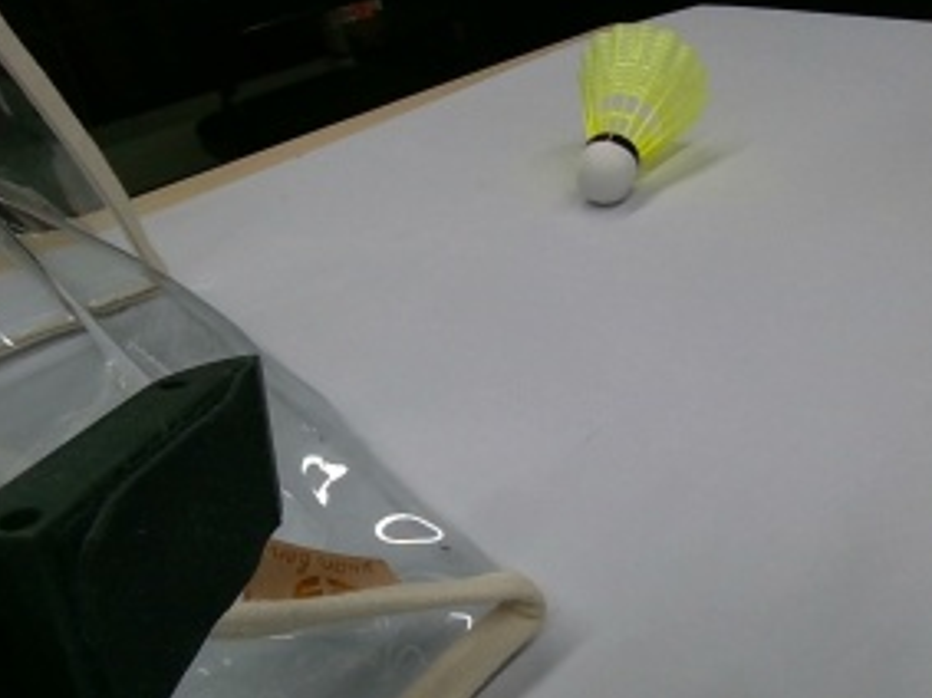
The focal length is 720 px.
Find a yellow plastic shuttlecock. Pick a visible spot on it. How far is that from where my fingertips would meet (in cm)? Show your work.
Where the fingertips would meet: at (636, 391), depth ≈ 11.2 cm
Yellow plastic shuttlecock: at (643, 77), depth ≈ 32.3 cm
Forward = object depth − fingertip depth = 32.3 − 11.2 = 21.1 cm
Right of the fingertips ≈ 2.2 cm
Down from the fingertips ≈ -13.9 cm
Distance = √(forward² + right² + down²) = √(21.1² + 2.2² + (-13.9)²) = 25.4 cm
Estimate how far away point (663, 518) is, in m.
0.178
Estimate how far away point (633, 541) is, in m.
0.173
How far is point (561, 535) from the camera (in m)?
0.177
